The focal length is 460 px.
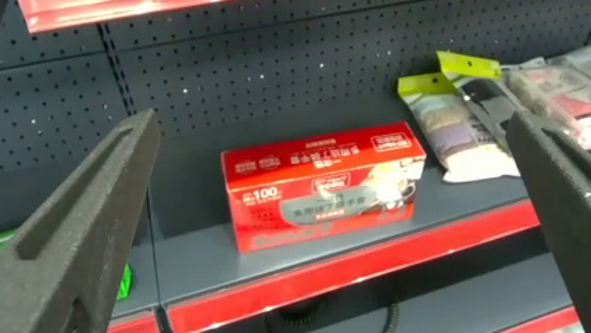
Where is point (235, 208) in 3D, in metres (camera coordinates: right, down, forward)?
(-0.069, 0.048, 0.524)

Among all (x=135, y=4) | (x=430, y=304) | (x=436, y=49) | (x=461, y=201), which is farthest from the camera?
(x=430, y=304)

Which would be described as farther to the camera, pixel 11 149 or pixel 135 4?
pixel 11 149

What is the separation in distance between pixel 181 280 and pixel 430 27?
55.4 centimetres

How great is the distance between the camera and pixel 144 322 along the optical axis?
53.8 centimetres

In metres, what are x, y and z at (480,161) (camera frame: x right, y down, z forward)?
(0.268, -0.007, 0.653)

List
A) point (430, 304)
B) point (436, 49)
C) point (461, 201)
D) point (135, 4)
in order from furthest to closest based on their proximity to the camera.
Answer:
1. point (430, 304)
2. point (436, 49)
3. point (461, 201)
4. point (135, 4)

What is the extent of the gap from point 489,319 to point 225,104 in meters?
0.682

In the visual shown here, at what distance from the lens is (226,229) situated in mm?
619

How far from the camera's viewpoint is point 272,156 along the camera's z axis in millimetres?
541

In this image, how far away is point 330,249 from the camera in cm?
58.8

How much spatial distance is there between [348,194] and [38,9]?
388 millimetres

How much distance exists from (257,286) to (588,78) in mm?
649

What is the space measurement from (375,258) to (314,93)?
0.312 metres

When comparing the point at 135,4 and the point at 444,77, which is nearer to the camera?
the point at 135,4

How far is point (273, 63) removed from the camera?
0.717 meters

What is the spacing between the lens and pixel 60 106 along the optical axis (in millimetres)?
667

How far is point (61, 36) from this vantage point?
1.956 feet

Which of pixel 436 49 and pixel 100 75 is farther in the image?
pixel 436 49

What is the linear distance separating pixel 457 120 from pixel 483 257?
0.452 m

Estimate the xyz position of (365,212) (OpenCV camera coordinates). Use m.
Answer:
(0.090, 0.059, 0.585)

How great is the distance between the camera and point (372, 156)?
1.764 ft

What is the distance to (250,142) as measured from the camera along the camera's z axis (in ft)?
2.436
